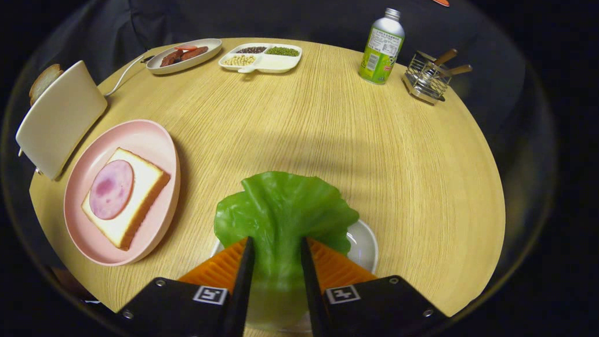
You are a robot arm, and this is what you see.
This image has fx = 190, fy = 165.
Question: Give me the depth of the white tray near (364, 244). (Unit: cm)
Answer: roughly 15.5 cm

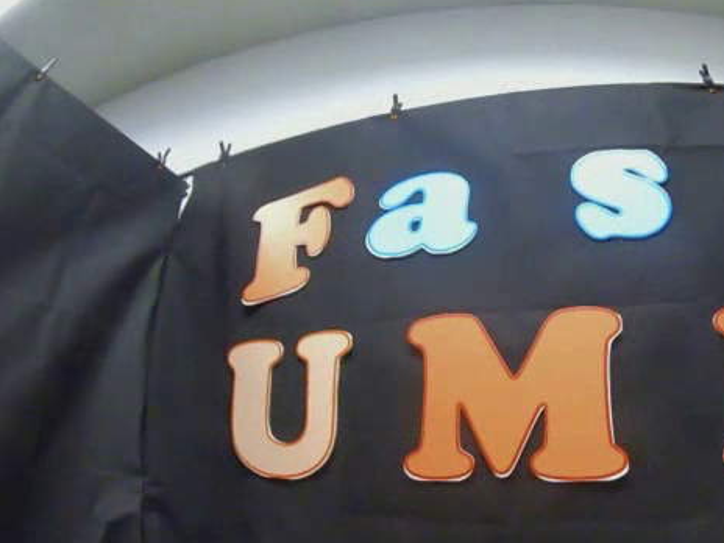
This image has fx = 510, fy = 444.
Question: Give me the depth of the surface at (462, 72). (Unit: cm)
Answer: roughly 152.7 cm

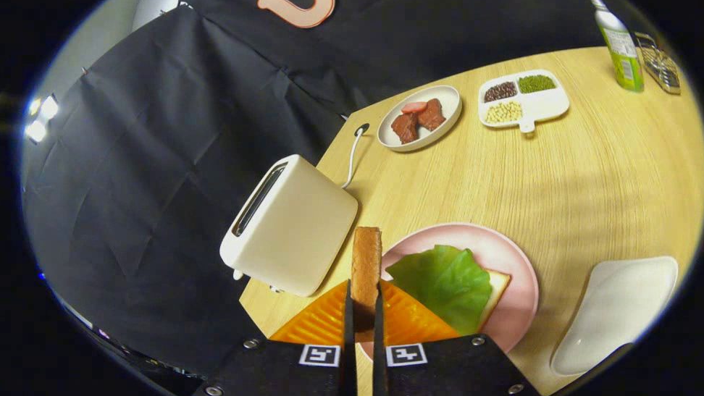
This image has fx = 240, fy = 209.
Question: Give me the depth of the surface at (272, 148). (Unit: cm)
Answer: roughly 102.5 cm

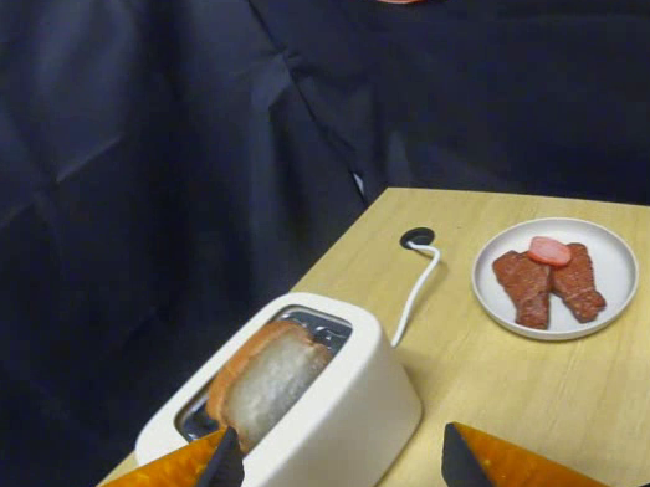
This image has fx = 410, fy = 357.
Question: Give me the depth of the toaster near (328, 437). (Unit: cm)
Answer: roughly 23.7 cm

